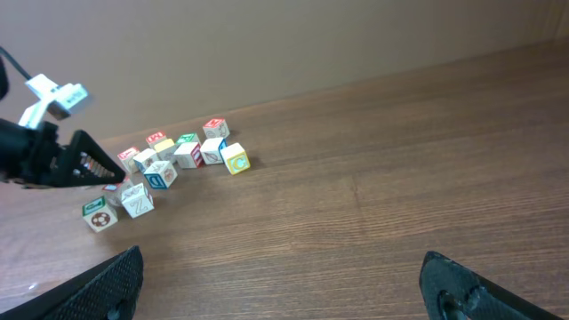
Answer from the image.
What is the fingertip distance to the pale cube near x=137, y=200? Reply in plain English.
From the end effector fingertips to the pale cube near x=137, y=200 it is 336 millimeters.
